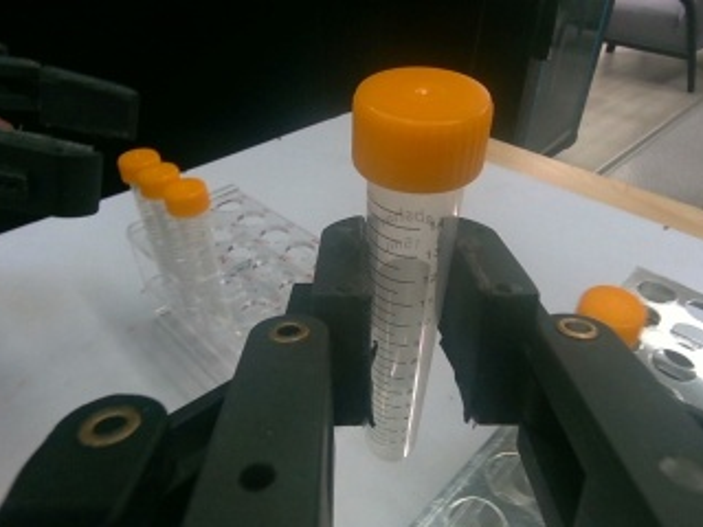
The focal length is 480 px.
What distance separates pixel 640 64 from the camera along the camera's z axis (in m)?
3.350

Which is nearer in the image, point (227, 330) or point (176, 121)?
point (227, 330)

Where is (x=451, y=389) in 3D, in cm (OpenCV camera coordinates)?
(6.0, 7.6, 28.5)

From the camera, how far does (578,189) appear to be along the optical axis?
0.509 metres

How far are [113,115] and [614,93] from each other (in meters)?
3.283

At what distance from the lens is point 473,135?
0.199ft

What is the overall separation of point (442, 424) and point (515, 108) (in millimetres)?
1467

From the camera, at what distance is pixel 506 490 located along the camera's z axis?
16.1 cm

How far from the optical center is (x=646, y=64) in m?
3.351

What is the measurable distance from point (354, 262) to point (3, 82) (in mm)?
202

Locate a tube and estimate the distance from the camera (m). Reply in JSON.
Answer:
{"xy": [414, 258], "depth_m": 0.077}

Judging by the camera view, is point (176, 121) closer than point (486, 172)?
No

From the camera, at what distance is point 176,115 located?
0.864 metres

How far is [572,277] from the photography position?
365mm

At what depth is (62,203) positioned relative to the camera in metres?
0.158

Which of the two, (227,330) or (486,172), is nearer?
(227,330)

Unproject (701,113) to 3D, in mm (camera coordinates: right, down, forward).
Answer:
(1977, -850, 2594)

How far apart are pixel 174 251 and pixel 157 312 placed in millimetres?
91
